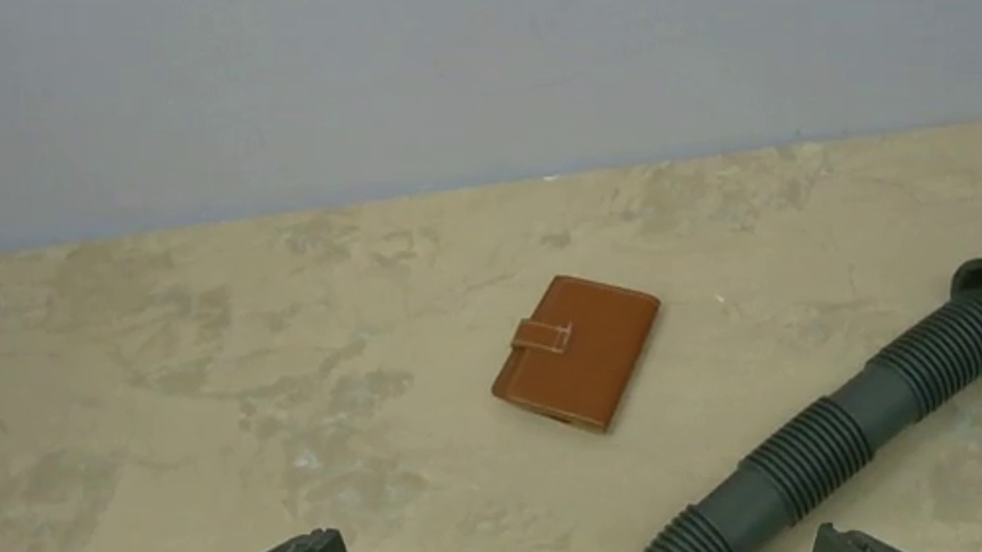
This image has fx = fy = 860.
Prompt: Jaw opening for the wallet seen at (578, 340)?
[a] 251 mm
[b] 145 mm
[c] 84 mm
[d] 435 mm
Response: [c]

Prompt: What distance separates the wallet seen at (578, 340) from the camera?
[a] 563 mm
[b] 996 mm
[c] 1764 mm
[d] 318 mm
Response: [a]

